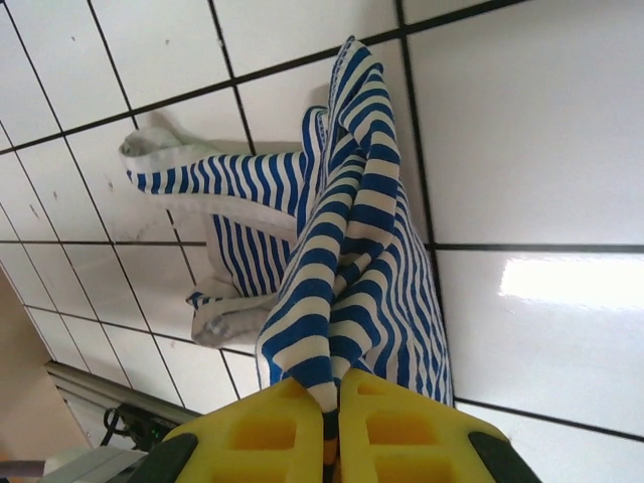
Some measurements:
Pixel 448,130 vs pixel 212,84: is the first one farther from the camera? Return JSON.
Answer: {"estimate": false}
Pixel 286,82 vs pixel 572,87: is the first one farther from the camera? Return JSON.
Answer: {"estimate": true}
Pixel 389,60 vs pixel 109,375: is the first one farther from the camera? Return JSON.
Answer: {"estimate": false}
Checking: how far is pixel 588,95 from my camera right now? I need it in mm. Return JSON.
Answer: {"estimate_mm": 144}
